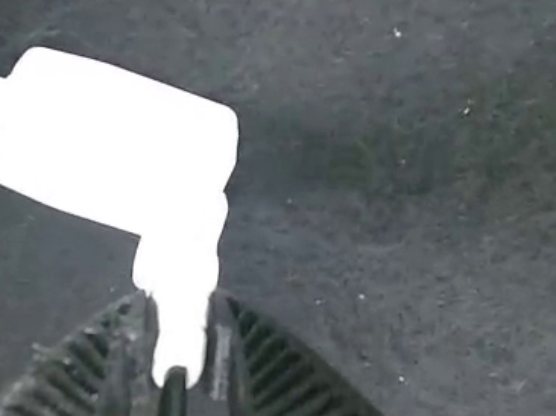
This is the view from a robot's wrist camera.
How far into the scene is the white plug at (175,283), counting from the camera? [centimetres] Just the number.
Answer:
13.5
For this image, determine the depth of the point at (140,312). [centimetres] Just the number.
Answer:
12.3
Tell me the distance from the viewpoint to the point at (450,179). [centimetres] Just the number.
Answer:
16.5
Tell me if the point at (111,374) is farther away than the point at (184,114). (Y/N)
Answer:
N
For the point at (189,70) and the point at (347,226), whose distance to the camera is larger?
Answer:
point at (347,226)
